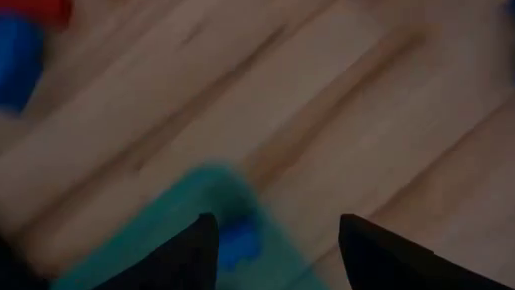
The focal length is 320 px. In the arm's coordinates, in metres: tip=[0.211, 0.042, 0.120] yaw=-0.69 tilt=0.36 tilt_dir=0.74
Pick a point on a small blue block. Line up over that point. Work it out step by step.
Small blue block: at (241, 240)
Going straight down, the gripper lands at: (258, 201)
Gap right in the image: about -0.013 m
Gap up in the image: about -0.025 m
Image right, in the arm's axes = (cos(yaw), sin(yaw)) = (cos(-0.69), sin(-0.69)) = (0.771, -0.637)
Image up, in the arm's axes = (-sin(yaw), cos(yaw)) = (0.637, 0.771)
Move = gap right * image right + gap up * image up = -0.013 * (0.771, -0.637) + (-0.025) * (0.637, 0.771) = (-0.026, -0.011) m
Target = tip + move = (0.211, 0.042) + (-0.026, -0.011) = (0.185, 0.031) m
Length of the move = sqrt((-0.026)^2 + (-0.011)^2) = 0.028 m
Lined up already (within 0.02 m)? 0.028 >= 0.02, so no
